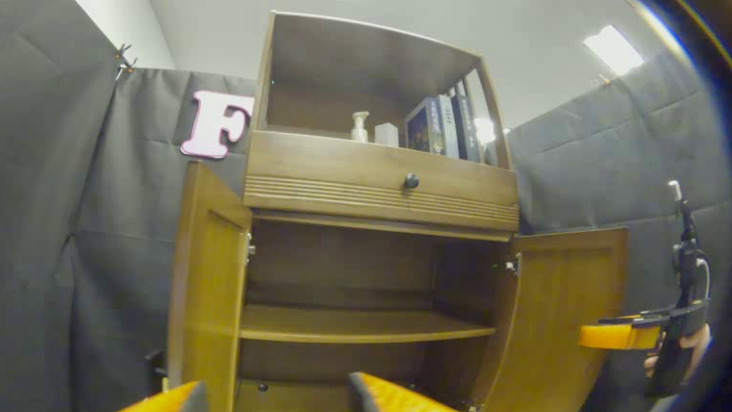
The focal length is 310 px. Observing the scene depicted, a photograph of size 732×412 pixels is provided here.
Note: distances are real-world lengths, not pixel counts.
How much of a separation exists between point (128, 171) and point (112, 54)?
72.2 centimetres

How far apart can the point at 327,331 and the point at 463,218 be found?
368 mm

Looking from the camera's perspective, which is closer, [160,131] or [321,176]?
[321,176]

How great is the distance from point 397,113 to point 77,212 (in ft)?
4.038

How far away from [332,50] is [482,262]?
79.1cm

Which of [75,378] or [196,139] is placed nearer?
[75,378]

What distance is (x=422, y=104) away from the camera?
89.9 centimetres

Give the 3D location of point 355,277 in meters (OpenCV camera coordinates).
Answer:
(-0.025, 0.238, 0.885)

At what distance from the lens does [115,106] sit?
0.897 meters

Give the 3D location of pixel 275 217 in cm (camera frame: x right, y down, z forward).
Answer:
(-15.6, 2.1, 51.4)

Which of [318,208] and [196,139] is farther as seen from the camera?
[196,139]

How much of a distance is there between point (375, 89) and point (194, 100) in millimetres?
760

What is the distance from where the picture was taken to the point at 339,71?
93.1 cm

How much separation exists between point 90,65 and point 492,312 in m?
1.677

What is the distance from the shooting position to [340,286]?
2.839 feet

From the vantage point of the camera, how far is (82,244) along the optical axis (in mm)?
700

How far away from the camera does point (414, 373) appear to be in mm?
891

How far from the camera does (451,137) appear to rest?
2.777 feet

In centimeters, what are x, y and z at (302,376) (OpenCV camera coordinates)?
(-15.5, 57.5, 77.0)

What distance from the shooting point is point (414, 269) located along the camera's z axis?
37.61 inches

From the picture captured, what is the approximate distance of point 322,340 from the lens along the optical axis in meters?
0.490
